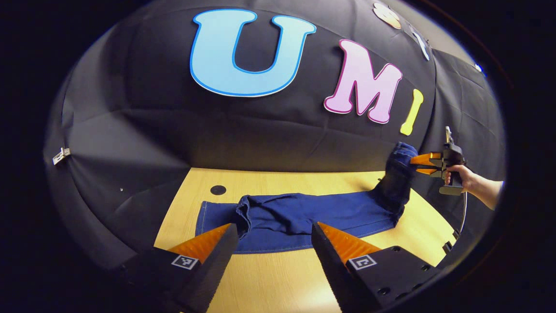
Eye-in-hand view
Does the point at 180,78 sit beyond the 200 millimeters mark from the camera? Yes.
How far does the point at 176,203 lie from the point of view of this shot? I'd say 408 millimeters.
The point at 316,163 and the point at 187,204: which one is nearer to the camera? The nearer one is the point at 187,204.
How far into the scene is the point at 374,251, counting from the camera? Looks like 74 millimeters.
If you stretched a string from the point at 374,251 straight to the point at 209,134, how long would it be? My estimate is 492 millimeters.
